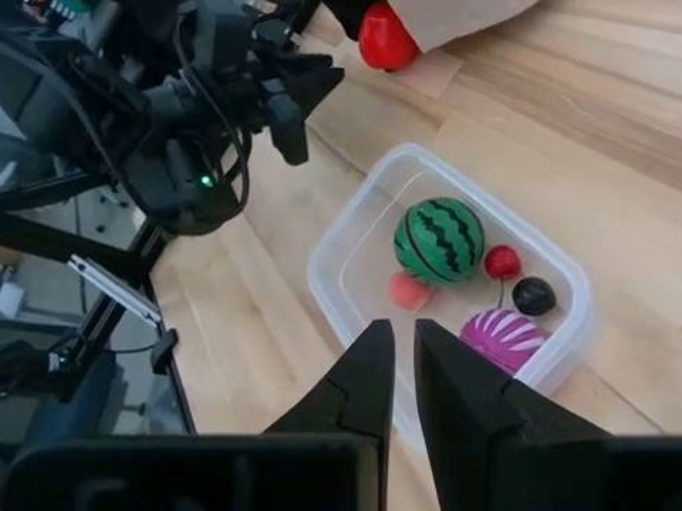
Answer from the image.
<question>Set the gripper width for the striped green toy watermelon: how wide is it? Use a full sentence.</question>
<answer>The width across the striped green toy watermelon works out to 2.3 inches.</answer>
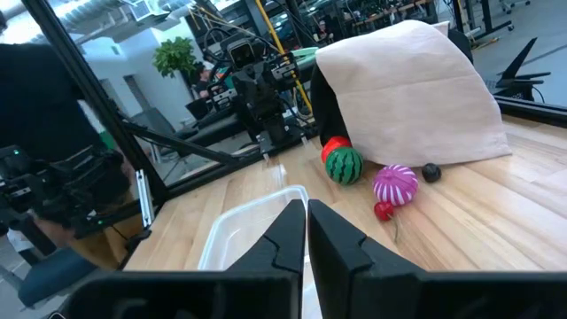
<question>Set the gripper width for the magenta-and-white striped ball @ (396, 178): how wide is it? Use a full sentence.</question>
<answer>The width across the magenta-and-white striped ball @ (396, 178) works out to 2.0 inches.</answer>
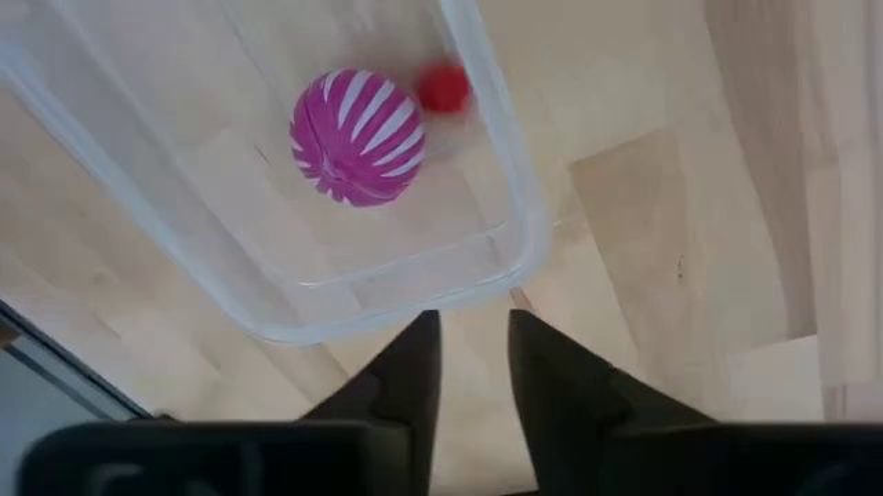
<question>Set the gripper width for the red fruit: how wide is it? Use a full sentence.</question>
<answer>The width across the red fruit works out to 0.9 inches.</answer>
